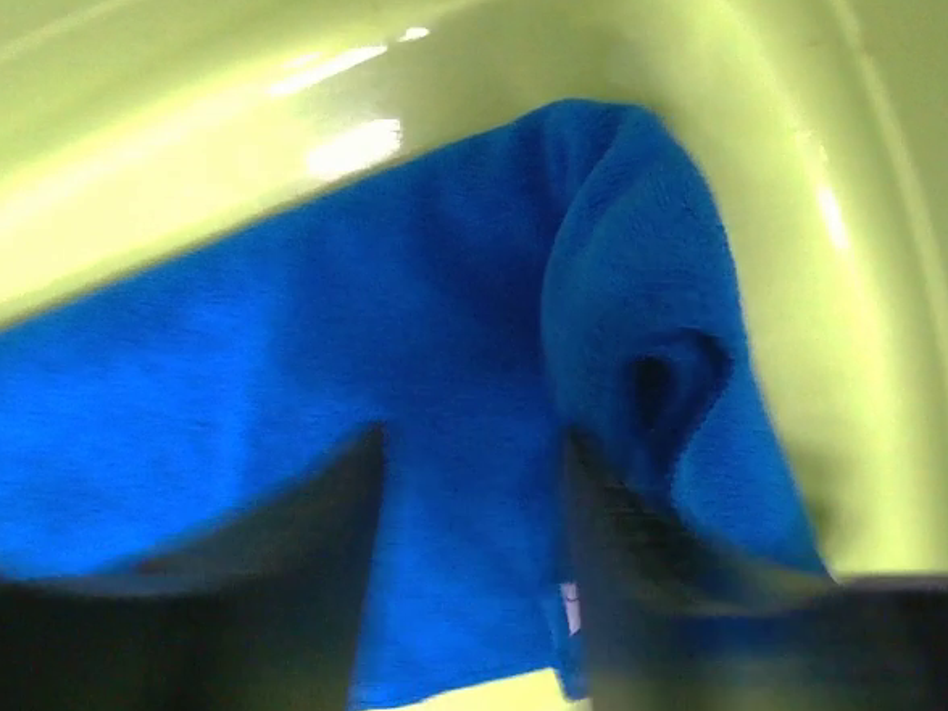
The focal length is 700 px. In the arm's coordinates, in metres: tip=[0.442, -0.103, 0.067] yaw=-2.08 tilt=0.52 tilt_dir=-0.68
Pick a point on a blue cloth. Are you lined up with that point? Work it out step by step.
Blue cloth: at (481, 302)
Where the gripper would land: (470, 415)
Offset right in the picture ≈ 0.002 m
Offset up in the picture ≈ 0.029 m
Picture right, in the arm's axes = (cos(yaw), sin(yaw)) = (cos(-2.08), sin(-2.08)) = (-0.487, -0.873)
Picture up, in the arm's axes = (-sin(yaw), cos(yaw)) = (0.873, -0.487)
Move = offset right × picture right + offset up × picture up = 0.002 × (-0.487, -0.873) + 0.029 × (0.873, -0.487) = (0.024, -0.016) m
New position = tip + move = (0.442, -0.103) + (0.024, -0.016) = (0.466, -0.119) m
Length of the move = √(0.024² + (-0.016)²) = 0.029 m
Lined up (within 0.02 m)? 0.029 ≥ 0.02, so no
